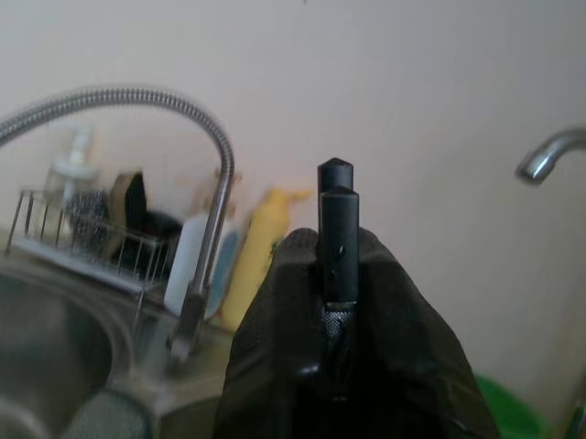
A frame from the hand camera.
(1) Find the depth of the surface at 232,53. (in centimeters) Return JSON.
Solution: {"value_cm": 49}
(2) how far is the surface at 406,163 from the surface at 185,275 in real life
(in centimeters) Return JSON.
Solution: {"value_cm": 31}
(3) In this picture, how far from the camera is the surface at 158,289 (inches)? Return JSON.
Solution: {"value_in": 18}
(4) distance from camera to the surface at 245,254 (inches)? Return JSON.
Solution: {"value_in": 18}
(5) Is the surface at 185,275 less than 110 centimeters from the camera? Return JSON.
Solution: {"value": true}
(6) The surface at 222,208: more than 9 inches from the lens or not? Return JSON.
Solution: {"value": true}
